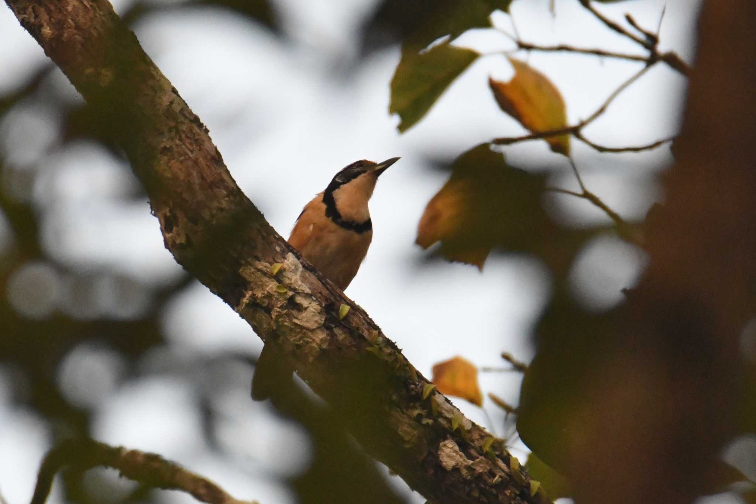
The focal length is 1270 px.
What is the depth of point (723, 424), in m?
0.236
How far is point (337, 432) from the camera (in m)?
0.251
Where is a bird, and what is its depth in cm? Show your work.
Location: (329, 245)
Edge pixels: (256, 400), (367, 162)
Size in pixels = sqrt((367 - 256)**2 + (400 - 162)**2) = 263 px
True size ~ 20.5 cm
Distance from the camera = focal length * true size / size in pixels = 1270 * 20.5 / 263 = 99.0 cm
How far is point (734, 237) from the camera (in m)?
0.233
